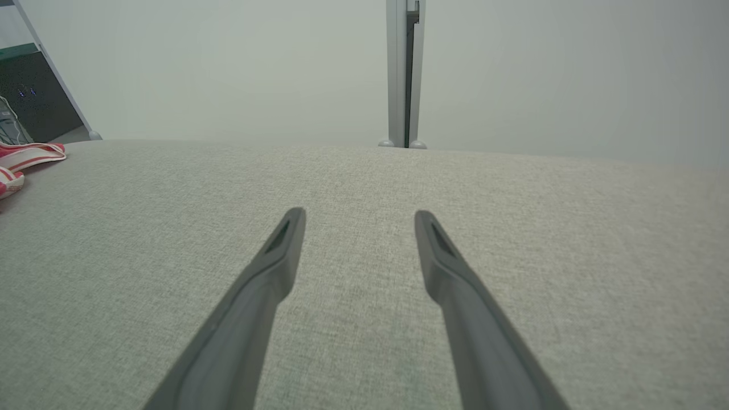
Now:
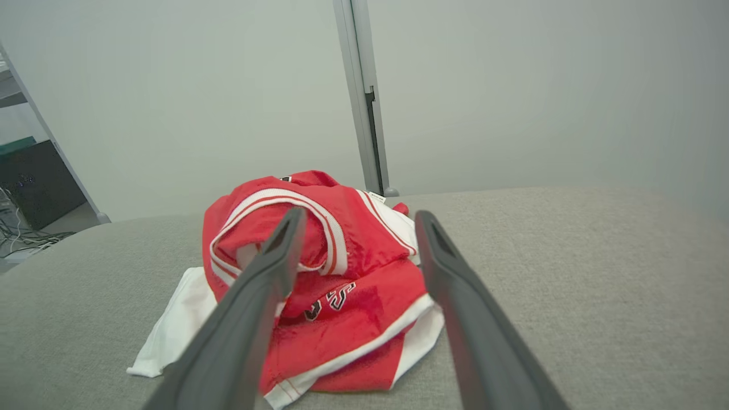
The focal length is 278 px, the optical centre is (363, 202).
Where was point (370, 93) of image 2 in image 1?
[414, 12]
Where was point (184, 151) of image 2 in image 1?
[180, 66]
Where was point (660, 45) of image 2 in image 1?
out of view
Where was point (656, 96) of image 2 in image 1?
out of view
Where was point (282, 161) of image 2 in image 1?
[292, 91]
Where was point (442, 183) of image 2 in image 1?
[483, 143]
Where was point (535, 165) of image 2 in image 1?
[604, 136]
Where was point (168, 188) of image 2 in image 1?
[162, 110]
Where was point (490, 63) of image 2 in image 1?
out of view
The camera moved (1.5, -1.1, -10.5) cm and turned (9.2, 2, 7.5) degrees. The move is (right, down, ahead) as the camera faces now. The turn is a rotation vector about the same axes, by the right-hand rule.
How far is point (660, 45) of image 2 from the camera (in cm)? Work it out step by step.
In image 1: out of view, so can't triangulate
Depth: about 48.2 cm
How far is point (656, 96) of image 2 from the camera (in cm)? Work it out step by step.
In image 1: out of view, so can't triangulate
Depth: about 52.3 cm
